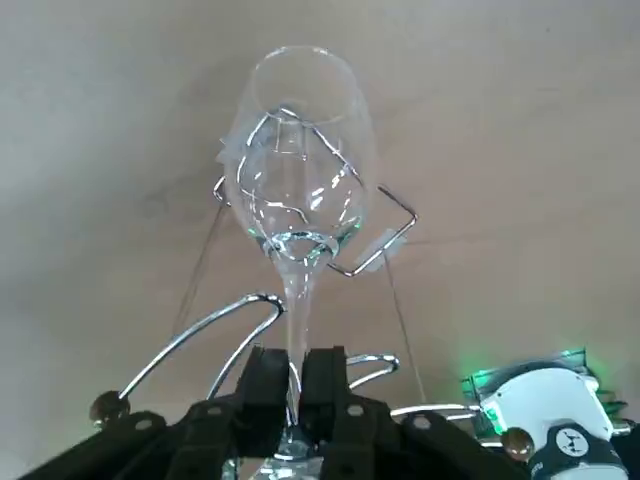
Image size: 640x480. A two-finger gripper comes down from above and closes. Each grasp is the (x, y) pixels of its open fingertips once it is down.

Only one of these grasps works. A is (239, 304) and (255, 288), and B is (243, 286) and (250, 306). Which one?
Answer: B

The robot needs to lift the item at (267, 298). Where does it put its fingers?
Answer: [[241, 288], [248, 308]]

